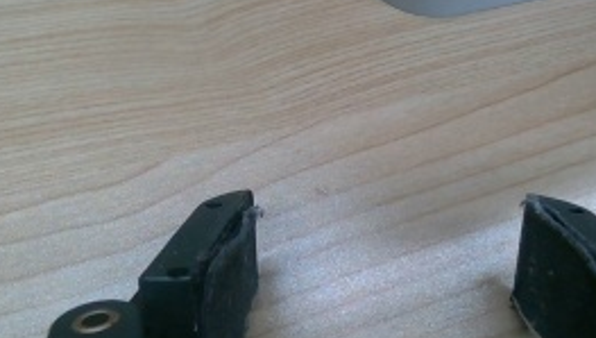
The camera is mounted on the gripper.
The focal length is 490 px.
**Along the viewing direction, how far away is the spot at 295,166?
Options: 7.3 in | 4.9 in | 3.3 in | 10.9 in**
4.9 in

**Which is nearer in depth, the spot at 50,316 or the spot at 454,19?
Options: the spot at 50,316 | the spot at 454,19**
the spot at 50,316

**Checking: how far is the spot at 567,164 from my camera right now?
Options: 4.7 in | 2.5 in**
4.7 in

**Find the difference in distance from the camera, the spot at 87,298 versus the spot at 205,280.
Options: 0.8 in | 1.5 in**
1.5 in

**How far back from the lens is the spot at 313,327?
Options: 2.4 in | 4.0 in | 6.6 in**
4.0 in

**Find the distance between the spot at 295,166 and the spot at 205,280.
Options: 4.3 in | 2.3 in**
2.3 in

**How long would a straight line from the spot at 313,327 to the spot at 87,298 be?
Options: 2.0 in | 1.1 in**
2.0 in

